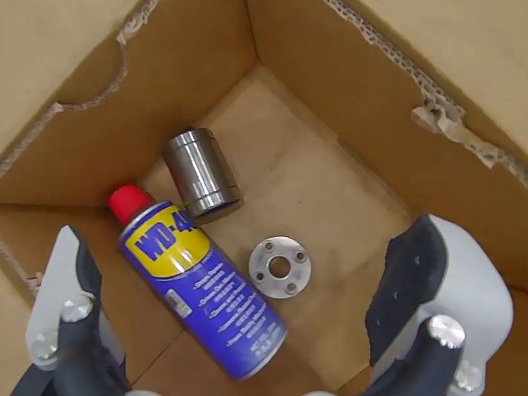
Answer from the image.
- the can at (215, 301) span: 7.5 inches
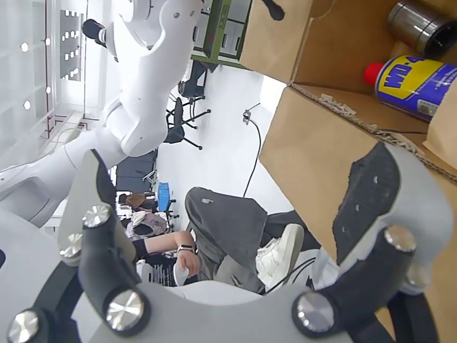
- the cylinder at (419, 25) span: 3.3 inches
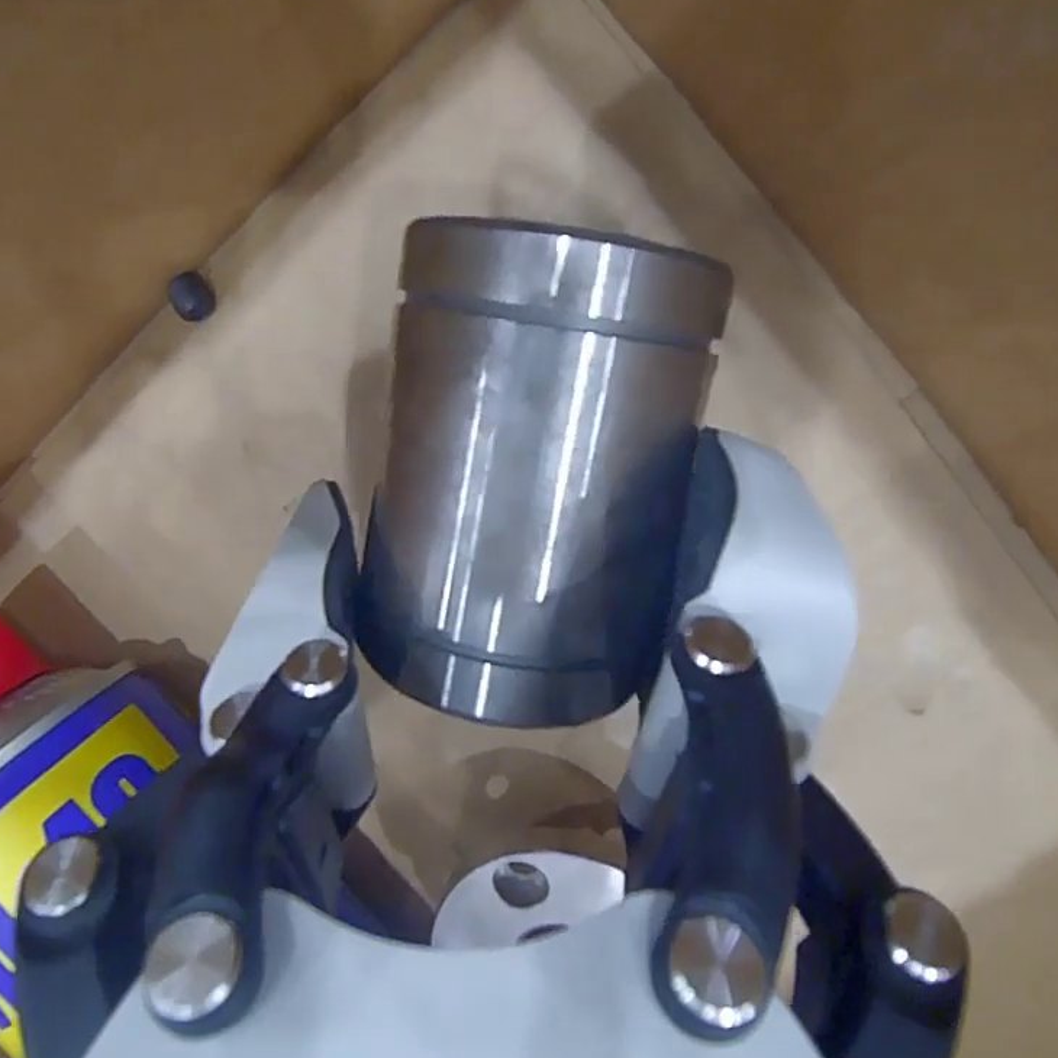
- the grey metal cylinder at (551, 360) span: 2.6 inches
